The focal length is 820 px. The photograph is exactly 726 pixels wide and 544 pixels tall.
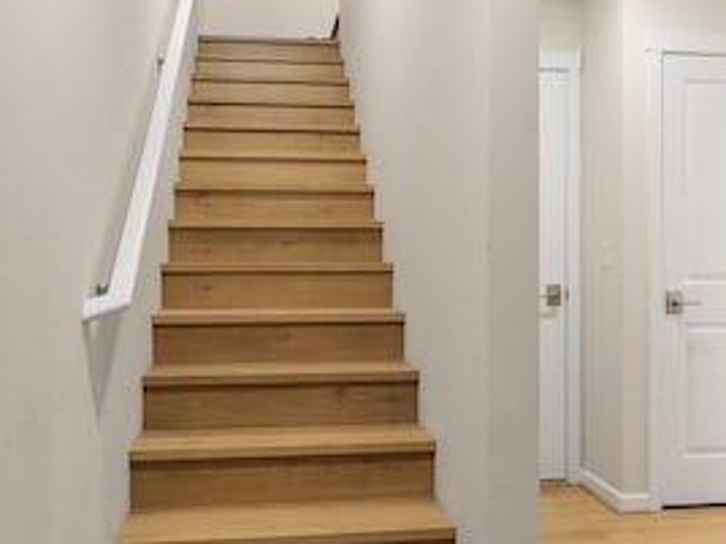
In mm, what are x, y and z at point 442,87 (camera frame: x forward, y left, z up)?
(2443, -239, 547)

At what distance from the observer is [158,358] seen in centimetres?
282

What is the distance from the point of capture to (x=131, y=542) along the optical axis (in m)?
2.12

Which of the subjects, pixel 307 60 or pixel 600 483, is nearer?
pixel 600 483

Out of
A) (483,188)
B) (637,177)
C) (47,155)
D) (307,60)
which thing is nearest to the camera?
(47,155)

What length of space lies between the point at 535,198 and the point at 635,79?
2.08 meters

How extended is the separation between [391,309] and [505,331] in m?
1.14

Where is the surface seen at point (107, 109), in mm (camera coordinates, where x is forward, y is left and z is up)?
(2120, 659, 419)

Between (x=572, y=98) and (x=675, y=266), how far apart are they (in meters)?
1.04

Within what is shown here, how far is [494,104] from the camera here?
2.00 m

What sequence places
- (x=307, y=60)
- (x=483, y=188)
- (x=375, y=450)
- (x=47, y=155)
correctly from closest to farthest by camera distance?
1. (x=47, y=155)
2. (x=483, y=188)
3. (x=375, y=450)
4. (x=307, y=60)

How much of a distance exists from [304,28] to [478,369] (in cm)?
439

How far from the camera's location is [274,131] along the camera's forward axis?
13.1ft

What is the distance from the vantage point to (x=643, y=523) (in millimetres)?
3580

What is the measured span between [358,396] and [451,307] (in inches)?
22.2

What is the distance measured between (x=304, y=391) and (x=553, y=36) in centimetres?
251

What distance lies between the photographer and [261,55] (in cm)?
479

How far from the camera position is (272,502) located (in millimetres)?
2406

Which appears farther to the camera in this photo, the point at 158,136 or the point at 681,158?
the point at 681,158

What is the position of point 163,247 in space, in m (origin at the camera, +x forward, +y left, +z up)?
(3.10, 0.75, 0.09)

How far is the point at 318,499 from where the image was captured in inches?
95.8

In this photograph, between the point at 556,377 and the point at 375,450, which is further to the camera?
the point at 556,377

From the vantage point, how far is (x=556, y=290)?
427 cm
